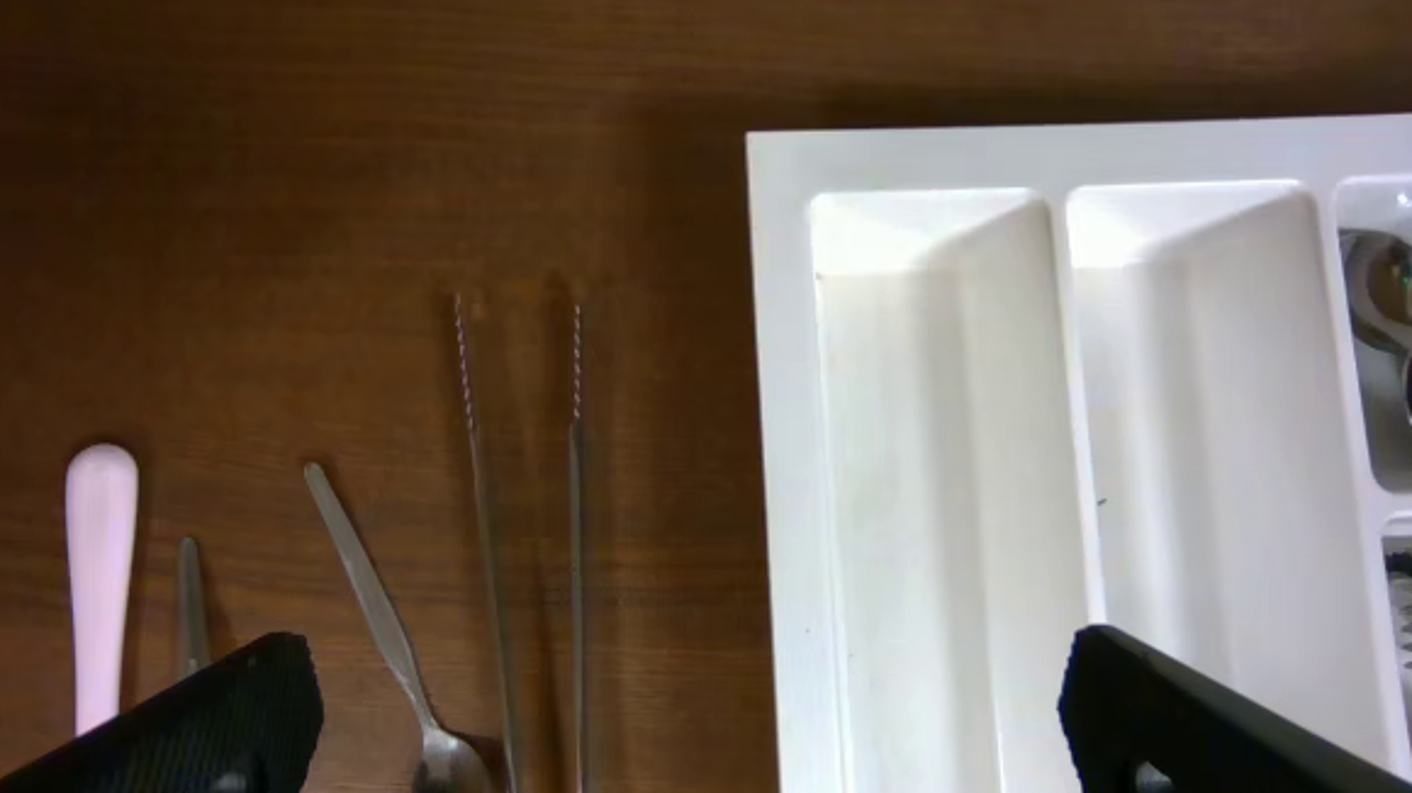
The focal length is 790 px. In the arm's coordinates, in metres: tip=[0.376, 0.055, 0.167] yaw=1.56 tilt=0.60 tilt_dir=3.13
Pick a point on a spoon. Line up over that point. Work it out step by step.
Spoon: at (1405, 302)
Going straight down, the gripper lands at: (692, 567)
Gap right in the picture: about 0.238 m
Gap up in the picture: about 0.090 m
Picture right, in the arm's axes = (cos(yaw), sin(yaw)) = (cos(1.56), sin(1.56)) = (0.011, 1.000)
Picture up, in the arm's axes = (-sin(yaw), cos(yaw)) = (-1.000, 0.011)
Move = gap right * picture right + gap up * picture up = 0.238 * (0.011, 1.000) + 0.090 * (-1.000, 0.011) = (-0.087, 0.239) m
Goal = tip + move = (0.376, 0.055) + (-0.087, 0.239) = (0.289, 0.294) m
Length of the move = sqrt((-0.087)^2 + 0.239^2) = 0.254 m
Lined up to begin with (within 0.02 m)? 0.254 >= 0.02, so no
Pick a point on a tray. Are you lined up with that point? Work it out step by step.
Tray: at (972, 358)
Going straight down, the gripper lands at: (692, 567)
Gap right in the picture: about 0.097 m
Gap up in the picture: about 0.072 m
Picture right, in the arm's axes = (cos(yaw), sin(yaw)) = (cos(1.56), sin(1.56)) = (0.011, 1.000)
Picture up, in the arm's axes = (-sin(yaw), cos(yaw)) = (-1.000, 0.011)
Move = gap right * picture right + gap up * picture up = 0.097 * (0.011, 1.000) + 0.072 * (-1.000, 0.011) = (-0.071, 0.098) m
Goal = tip + move = (0.376, 0.055) + (-0.071, 0.098) = (0.305, 0.153) m
Length of the move = sqrt((-0.071)^2 + 0.098^2) = 0.121 m
Lined up (within 0.02 m)? 0.121 >= 0.02, so no
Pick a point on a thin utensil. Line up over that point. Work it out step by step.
Thin utensil: at (463, 344)
Going straight down, the gripper lands at: (692, 567)
Gap right in the picture: about -0.081 m
Gap up in the picture: about 0.075 m
Picture right, in the arm's axes = (cos(yaw), sin(yaw)) = (cos(1.56), sin(1.56)) = (0.011, 1.000)
Picture up, in the arm's axes = (-sin(yaw), cos(yaw)) = (-1.000, 0.011)
Move = gap right * picture right + gap up * picture up = -0.081 * (0.011, 1.000) + 0.075 * (-1.000, 0.011) = (-0.076, -0.080) m
Goal = tip + move = (0.376, 0.055) + (-0.076, -0.080) = (0.300, -0.025) m
Length of the move = sqrt((-0.076)^2 + (-0.080)^2) = 0.110 m
Lined up to begin with (within 0.02 m)? 0.110 >= 0.02, so no
